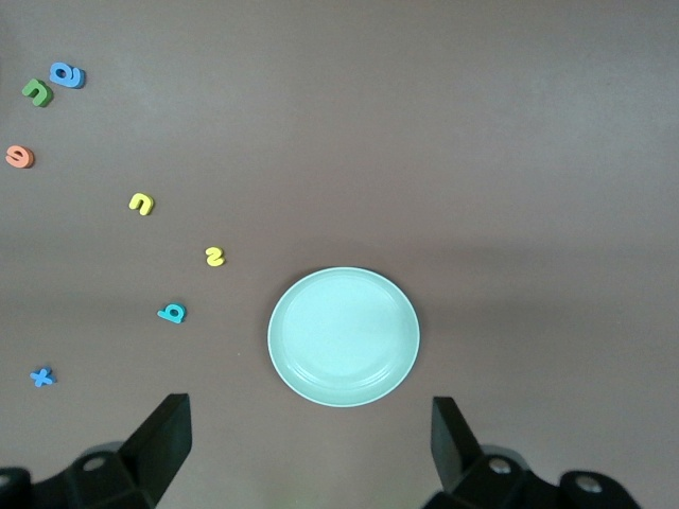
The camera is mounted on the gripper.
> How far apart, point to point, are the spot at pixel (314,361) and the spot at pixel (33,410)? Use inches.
~16.1 in
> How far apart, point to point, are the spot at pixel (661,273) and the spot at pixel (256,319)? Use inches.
~21.7 in
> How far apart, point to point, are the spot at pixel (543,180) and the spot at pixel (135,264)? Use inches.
~21.1 in
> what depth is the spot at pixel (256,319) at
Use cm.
I'd estimate 55.5 cm.
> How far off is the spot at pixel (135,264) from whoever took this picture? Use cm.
I'd say 53.2 cm.
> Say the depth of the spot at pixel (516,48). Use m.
Around 0.480 m.
